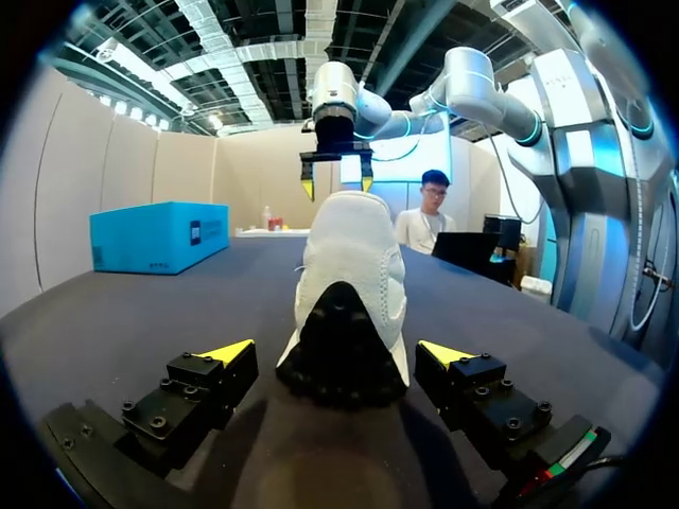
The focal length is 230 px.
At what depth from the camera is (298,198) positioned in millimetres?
2309

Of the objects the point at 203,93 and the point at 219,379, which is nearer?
the point at 219,379

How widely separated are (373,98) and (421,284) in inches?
17.78

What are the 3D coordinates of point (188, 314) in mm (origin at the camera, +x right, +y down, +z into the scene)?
(-174, 64, 214)

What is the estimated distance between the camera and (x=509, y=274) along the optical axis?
1.920 meters

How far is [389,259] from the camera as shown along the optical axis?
0.371 feet

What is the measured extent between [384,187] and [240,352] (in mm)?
2152

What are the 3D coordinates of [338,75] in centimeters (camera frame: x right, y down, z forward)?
(0.3, -41.5, 38.1)

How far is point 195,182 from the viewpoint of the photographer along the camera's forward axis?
2.117m

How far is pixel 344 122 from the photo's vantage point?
0.333 m

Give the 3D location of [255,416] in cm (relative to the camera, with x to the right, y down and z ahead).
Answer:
(-4.8, 9.2, 10.2)

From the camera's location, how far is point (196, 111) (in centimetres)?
379.9

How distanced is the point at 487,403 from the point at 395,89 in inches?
214.86

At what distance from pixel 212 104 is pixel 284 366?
6.087m

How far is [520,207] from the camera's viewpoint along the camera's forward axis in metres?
2.205

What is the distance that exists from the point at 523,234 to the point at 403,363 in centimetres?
323.9

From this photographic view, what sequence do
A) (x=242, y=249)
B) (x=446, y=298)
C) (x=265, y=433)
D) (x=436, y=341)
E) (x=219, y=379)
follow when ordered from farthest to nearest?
(x=242, y=249) > (x=446, y=298) > (x=436, y=341) > (x=265, y=433) > (x=219, y=379)

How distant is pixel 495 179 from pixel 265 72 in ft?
15.392

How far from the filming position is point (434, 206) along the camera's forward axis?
1435 mm

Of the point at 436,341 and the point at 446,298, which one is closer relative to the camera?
the point at 436,341

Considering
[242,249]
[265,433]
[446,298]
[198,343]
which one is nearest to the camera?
[265,433]

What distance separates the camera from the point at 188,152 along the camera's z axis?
75.49 inches

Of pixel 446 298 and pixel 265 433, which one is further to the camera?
pixel 446 298
